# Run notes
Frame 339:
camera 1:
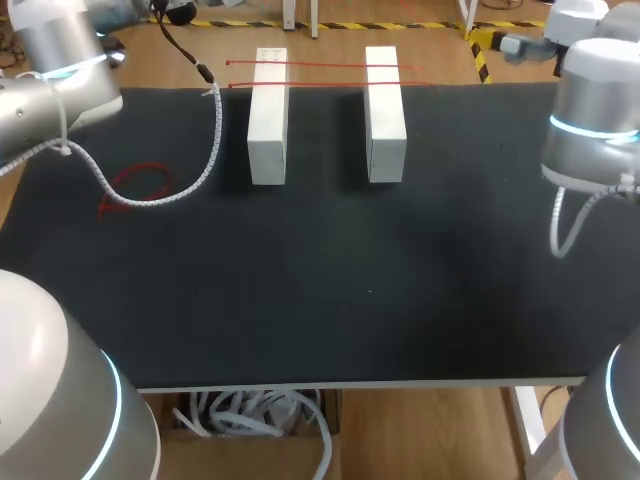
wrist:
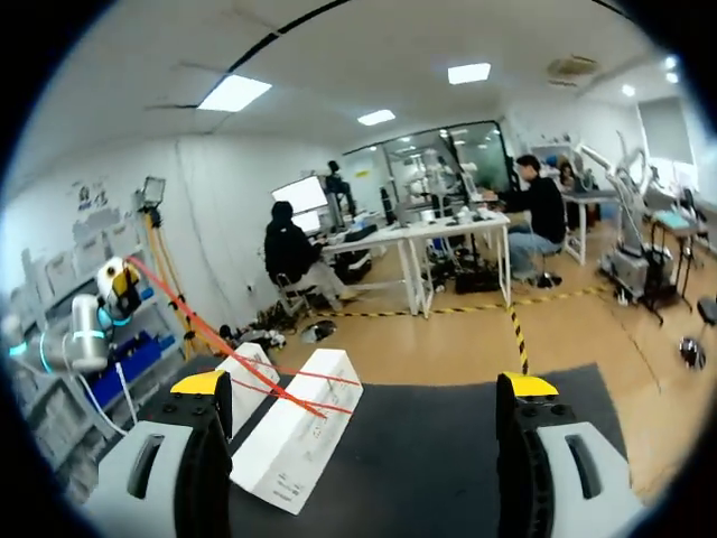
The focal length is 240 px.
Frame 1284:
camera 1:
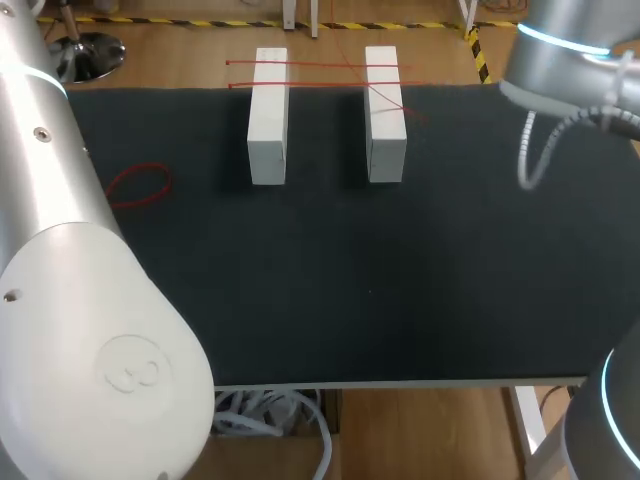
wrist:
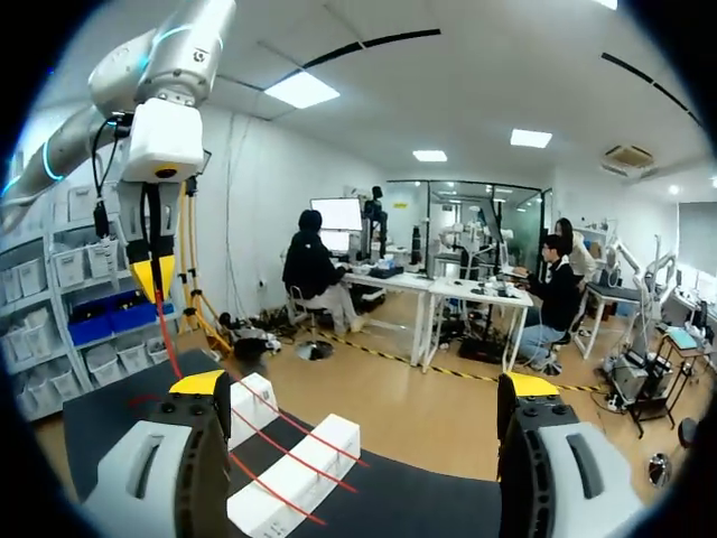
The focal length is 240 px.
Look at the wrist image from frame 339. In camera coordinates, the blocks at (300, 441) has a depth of 0.25 metres.
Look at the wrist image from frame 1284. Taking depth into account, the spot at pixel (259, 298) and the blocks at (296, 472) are 2.95 metres apart.
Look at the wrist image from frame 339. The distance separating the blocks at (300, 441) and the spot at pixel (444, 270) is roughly 2.64 metres.
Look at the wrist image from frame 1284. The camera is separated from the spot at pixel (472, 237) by 2.62 metres.
